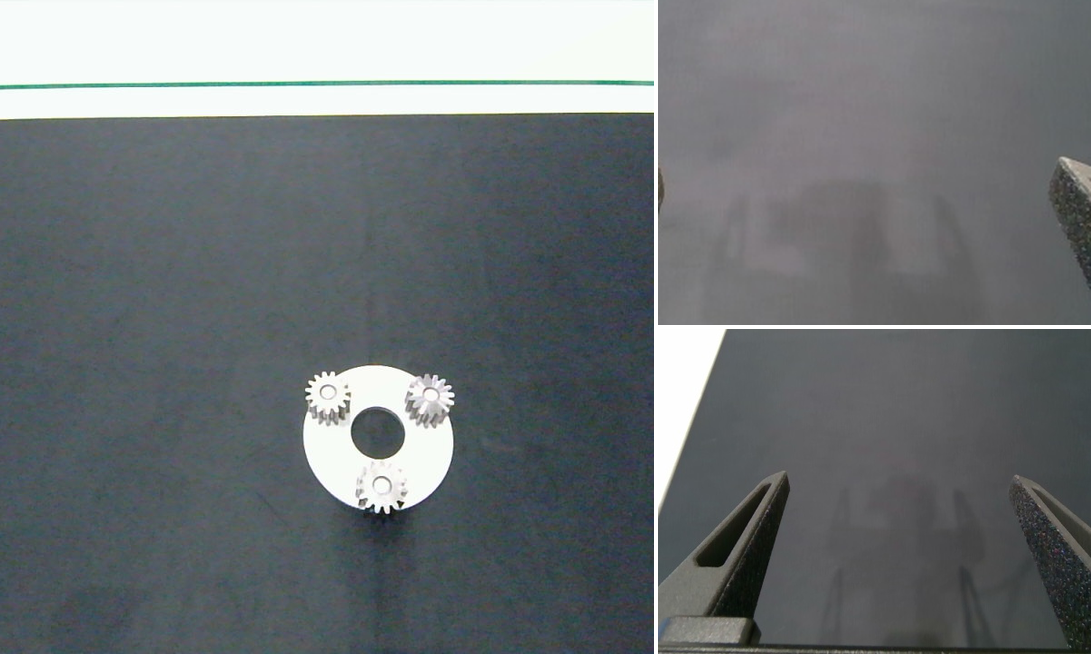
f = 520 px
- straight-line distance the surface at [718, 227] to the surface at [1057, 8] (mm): 256
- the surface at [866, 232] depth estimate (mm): 256
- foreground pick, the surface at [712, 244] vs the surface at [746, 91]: surface at [712, 244]
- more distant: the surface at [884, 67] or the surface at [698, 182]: surface at [884, 67]
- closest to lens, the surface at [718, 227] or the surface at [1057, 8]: surface at [718, 227]
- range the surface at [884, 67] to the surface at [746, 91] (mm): 82
